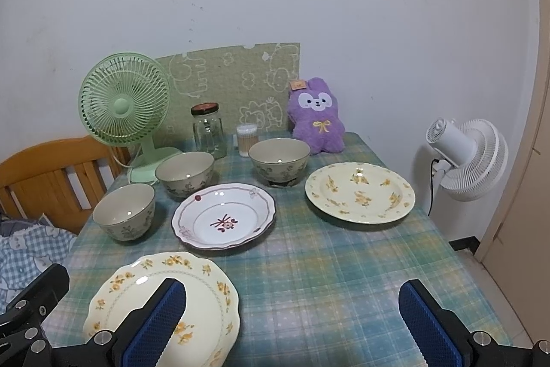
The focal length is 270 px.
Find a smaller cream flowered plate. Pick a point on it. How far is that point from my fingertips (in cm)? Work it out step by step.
Where the fingertips would meet: pixel (294, 279), depth: about 12.9 cm
Smaller cream flowered plate: pixel (354, 192), depth: about 51.6 cm
Ahead = object depth - fingertip depth = 51.6 - 12.9 = 38.7 cm
Right of the fingertips: about 12.2 cm
Down from the fingertips: about -6.4 cm
Total distance = sqrt(ahead^2 + right^2 + down^2) = sqrt(38.7^2 + 12.2^2 + (-6.4)^2) = 41.1 cm
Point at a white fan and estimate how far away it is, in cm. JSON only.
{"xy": [473, 149], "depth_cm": 66.6}
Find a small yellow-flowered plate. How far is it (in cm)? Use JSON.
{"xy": [202, 341], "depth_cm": 26.7}
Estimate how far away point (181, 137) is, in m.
0.74
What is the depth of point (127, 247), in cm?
39.9
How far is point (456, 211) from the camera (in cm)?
112.9
